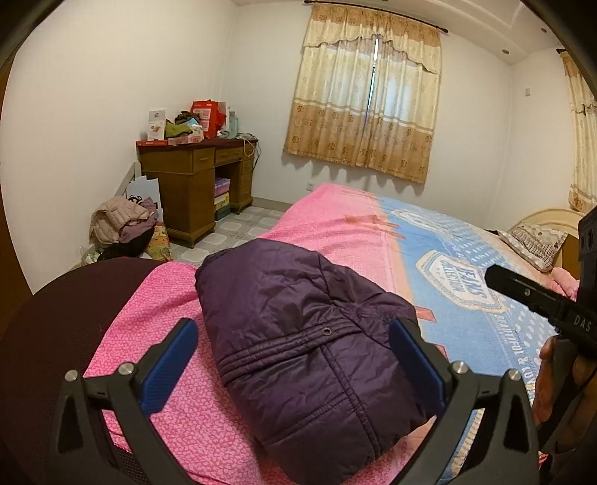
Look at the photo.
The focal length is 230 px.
Q: So how far away from us is the bed at pixel x=336, y=231 in this picture? Use a full sentence.
A: The camera is separated from the bed at pixel x=336, y=231 by 0.67m.
Q: How much distance separates the camera from the surface at x=364, y=178? Use a full sentence.
A: The distance between the lens and the surface at x=364, y=178 is 2.14m.
Q: Does the surface at x=190, y=402 or the surface at x=321, y=146 sit farther from the camera? Use a full sentence.
A: Of the surface at x=190, y=402 and the surface at x=321, y=146, the one sitting further away is the surface at x=321, y=146.
Q: Figure out whether the surface at x=430, y=235 or the surface at x=222, y=221 is nearer the camera. Use a full sentence.
A: Of the surface at x=430, y=235 and the surface at x=222, y=221, the one nearer the lens is the surface at x=430, y=235.
